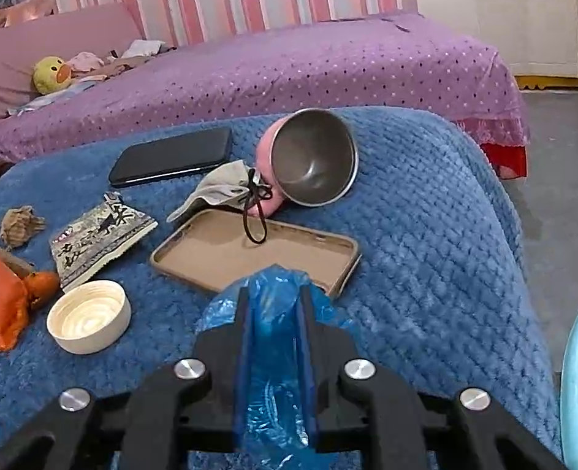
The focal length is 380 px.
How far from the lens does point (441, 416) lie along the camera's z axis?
2.80 inches

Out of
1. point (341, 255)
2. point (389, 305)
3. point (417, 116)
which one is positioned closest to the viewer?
point (389, 305)

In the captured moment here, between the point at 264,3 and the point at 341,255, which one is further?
the point at 264,3

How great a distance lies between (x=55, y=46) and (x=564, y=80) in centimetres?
337.2

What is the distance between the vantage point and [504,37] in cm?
186.6

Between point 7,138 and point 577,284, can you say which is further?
point 7,138

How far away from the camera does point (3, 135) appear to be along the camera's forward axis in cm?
121.0

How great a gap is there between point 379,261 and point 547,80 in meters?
2.590

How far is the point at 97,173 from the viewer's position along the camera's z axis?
0.458 metres

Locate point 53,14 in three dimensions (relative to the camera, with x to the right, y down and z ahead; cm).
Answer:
(-158.2, -144.3, 184.3)

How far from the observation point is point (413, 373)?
167 millimetres

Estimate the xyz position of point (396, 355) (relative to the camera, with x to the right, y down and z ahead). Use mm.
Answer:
(54, 61, 179)

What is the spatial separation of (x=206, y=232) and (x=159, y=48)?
2.887m

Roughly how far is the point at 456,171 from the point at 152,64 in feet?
6.723

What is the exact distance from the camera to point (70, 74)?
1798 millimetres

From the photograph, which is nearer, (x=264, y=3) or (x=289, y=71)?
(x=289, y=71)

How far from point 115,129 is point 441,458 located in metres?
1.259

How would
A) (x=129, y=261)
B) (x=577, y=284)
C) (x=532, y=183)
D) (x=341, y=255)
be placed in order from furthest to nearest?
(x=532, y=183)
(x=577, y=284)
(x=129, y=261)
(x=341, y=255)

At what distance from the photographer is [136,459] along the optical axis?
0.171 feet

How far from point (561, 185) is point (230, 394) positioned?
1453mm

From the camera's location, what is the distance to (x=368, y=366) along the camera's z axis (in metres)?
0.082

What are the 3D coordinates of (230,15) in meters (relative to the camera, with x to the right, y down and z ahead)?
(-0.455, -1.720, 2.597)

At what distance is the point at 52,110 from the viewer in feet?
4.148
